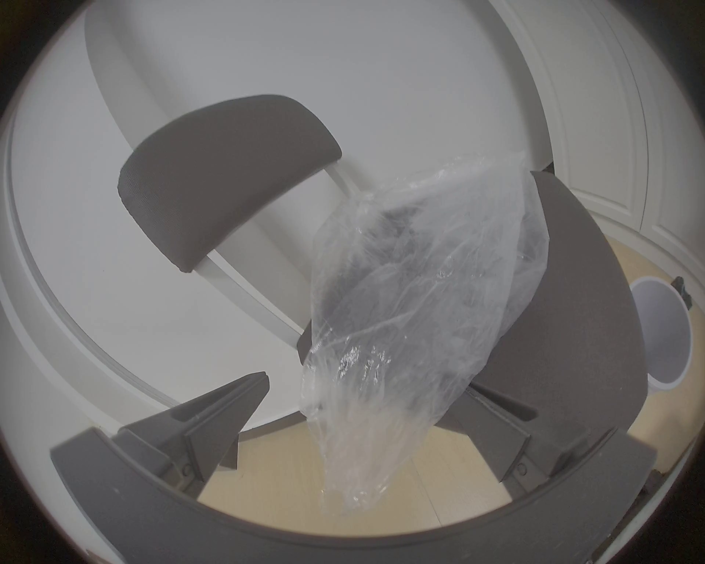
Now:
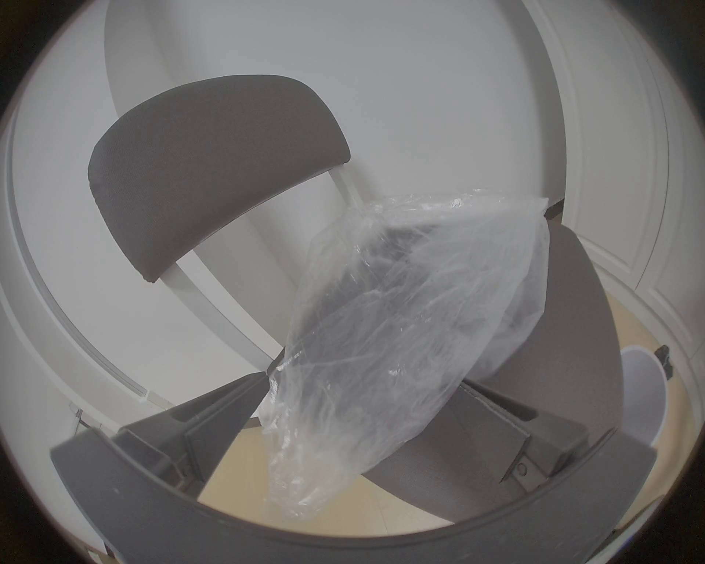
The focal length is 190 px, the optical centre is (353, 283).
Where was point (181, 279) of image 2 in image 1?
[213, 269]
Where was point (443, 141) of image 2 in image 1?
[423, 125]
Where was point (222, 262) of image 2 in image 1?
[243, 262]
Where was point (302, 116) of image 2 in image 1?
[293, 125]
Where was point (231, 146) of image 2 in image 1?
[240, 157]
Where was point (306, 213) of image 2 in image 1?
[310, 213]
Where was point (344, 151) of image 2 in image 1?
[336, 150]
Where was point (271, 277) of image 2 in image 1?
[287, 275]
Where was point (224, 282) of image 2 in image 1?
[247, 278]
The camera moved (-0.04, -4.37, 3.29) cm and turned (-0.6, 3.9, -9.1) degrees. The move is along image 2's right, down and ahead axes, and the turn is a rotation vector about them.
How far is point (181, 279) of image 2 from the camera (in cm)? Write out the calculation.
Same point in image 1: (213, 269)
Lens distortion: too large to triangulate
Estimated depth ≈ 16.2 cm
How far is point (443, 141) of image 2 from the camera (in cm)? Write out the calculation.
Same point in image 1: (423, 125)
Lens distortion: too large to triangulate
Estimated depth ≈ 46.3 cm
